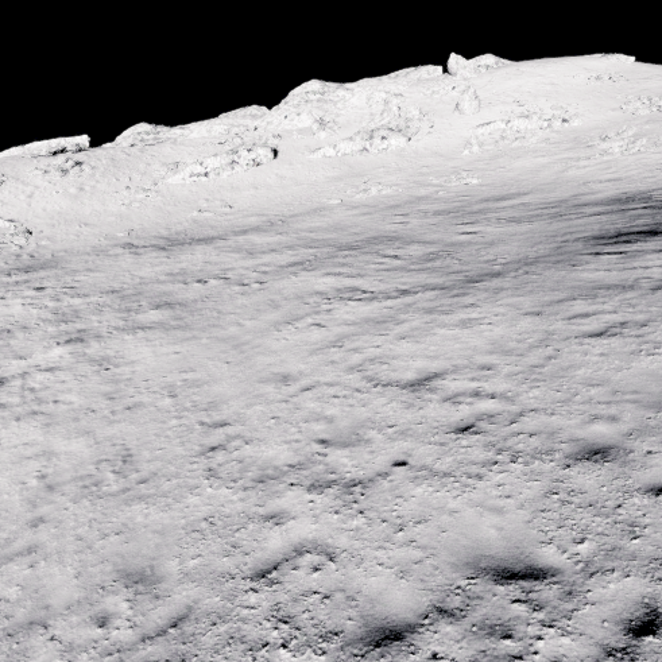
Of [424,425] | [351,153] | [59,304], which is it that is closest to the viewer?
[424,425]

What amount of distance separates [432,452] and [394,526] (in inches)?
66.4

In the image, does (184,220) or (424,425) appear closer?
(424,425)

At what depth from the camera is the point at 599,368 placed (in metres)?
8.20

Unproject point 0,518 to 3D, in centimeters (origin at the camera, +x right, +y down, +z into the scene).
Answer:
(-744, 427, 1012)

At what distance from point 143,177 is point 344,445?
50.2m

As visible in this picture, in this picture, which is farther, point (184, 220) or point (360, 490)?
point (184, 220)

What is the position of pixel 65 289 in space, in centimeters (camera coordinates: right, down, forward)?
(-1517, -233, 2605)

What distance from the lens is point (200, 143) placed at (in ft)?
190

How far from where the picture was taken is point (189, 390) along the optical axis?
13.3 meters

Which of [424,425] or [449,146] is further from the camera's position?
[449,146]

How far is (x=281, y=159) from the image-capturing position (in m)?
51.5

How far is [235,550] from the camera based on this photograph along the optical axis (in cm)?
716

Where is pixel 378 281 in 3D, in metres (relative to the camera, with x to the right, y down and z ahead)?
(1.99, -2.01, 17.70)

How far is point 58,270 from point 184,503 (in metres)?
28.4

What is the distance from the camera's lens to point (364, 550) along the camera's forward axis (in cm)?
619

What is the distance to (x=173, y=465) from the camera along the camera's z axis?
10018 mm

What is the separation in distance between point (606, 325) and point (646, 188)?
22575mm

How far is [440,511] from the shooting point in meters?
6.33

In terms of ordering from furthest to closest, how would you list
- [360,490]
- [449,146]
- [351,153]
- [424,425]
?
[351,153] → [449,146] → [424,425] → [360,490]

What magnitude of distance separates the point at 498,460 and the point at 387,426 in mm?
2480

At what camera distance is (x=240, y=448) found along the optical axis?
32.1 ft

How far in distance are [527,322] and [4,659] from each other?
1203cm
